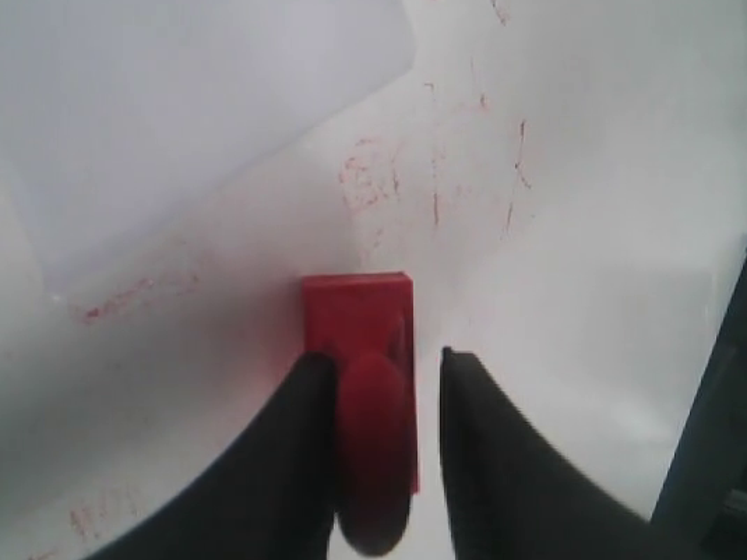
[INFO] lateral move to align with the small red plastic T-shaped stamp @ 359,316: left: 5 millimeters
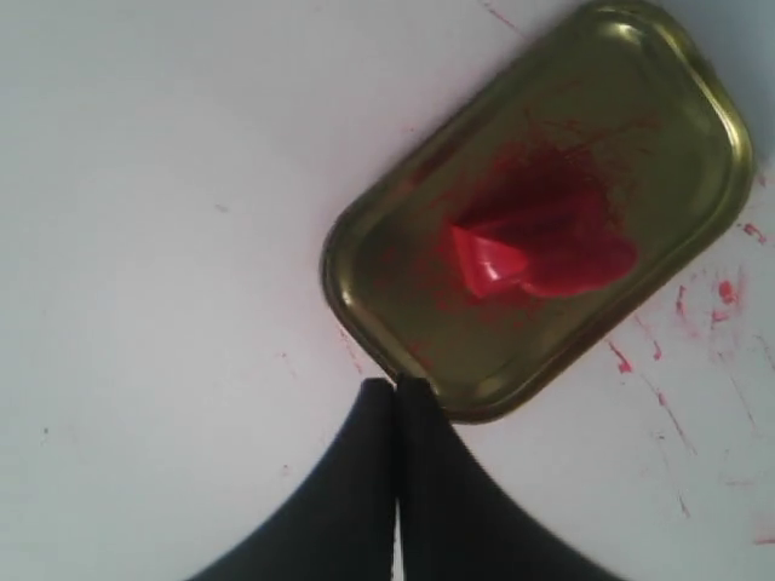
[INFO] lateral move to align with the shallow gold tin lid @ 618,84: right: 71 millimeters
